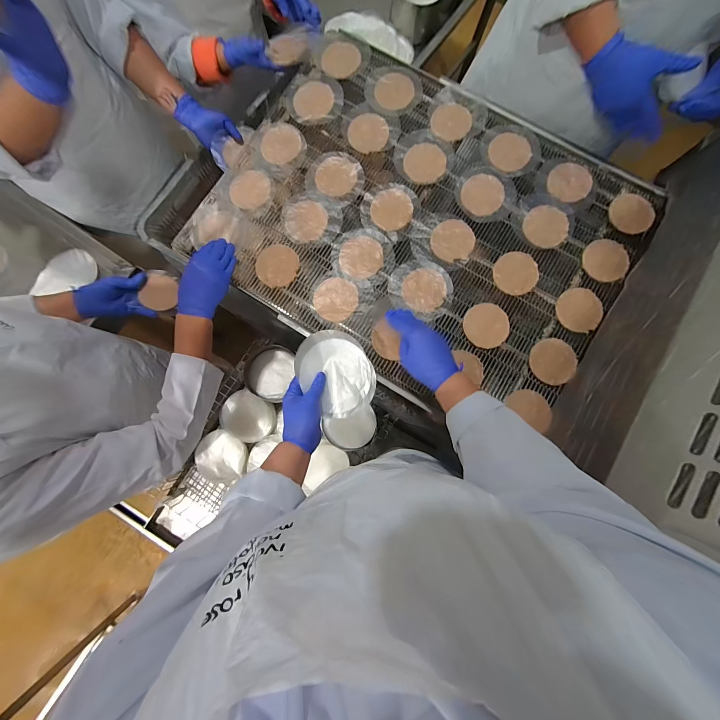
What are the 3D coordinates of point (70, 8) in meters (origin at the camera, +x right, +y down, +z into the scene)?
(-0.564, -0.686, 0.608)

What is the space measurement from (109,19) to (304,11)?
1.307 ft

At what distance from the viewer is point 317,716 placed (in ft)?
0.458

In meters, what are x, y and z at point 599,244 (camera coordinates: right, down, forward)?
(0.465, -0.225, 0.604)

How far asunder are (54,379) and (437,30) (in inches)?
53.34

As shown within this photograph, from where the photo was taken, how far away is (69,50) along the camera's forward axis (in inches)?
23.14

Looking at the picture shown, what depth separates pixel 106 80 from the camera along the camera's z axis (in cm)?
68.9

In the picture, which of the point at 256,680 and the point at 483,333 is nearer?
the point at 256,680

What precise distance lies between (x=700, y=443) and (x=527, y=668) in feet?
1.109

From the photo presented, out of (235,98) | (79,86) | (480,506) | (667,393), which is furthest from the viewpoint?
(235,98)

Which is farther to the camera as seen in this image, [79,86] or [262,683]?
[79,86]

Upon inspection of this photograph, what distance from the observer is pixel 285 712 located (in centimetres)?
13.3

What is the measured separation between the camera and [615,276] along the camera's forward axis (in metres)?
0.593

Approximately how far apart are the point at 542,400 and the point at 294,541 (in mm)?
515

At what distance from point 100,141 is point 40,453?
706 mm

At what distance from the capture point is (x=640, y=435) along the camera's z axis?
14.38 inches

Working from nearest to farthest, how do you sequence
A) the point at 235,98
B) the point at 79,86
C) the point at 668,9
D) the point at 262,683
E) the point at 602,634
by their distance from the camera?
the point at 262,683, the point at 602,634, the point at 668,9, the point at 79,86, the point at 235,98

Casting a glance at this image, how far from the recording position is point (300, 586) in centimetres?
17.0

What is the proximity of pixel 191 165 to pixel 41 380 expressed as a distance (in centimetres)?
71.3

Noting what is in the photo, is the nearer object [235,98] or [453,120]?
[453,120]

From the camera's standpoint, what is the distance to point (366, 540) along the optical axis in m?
0.208

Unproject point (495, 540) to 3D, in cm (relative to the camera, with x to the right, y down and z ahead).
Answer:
(8.9, 11.8, 20.5)

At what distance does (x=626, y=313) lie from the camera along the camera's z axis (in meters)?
0.494
